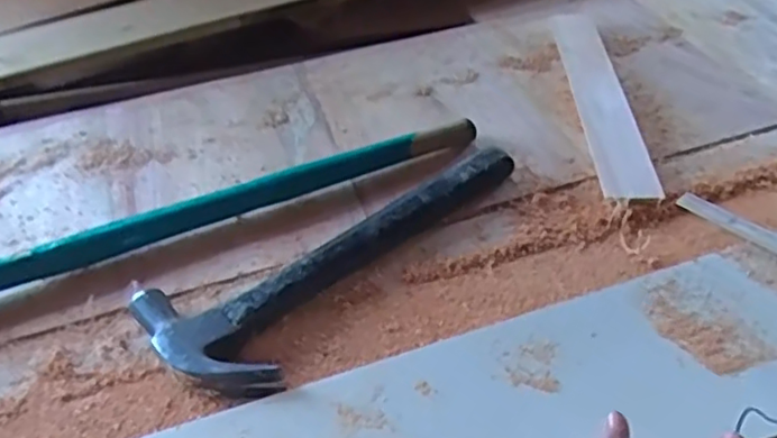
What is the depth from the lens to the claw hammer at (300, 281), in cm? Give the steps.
Edges: (137, 322), (513, 169)
Actual span across the line of sight: about 32.8 cm
Span in pixels = sqrt((513 - 137)^2 + (322 - 169)^2) = 406 px
Focal length: about 690 px
Depth = focal length * actual span / span in pixels = 690 * 32.8 / 406 = 55.7 cm
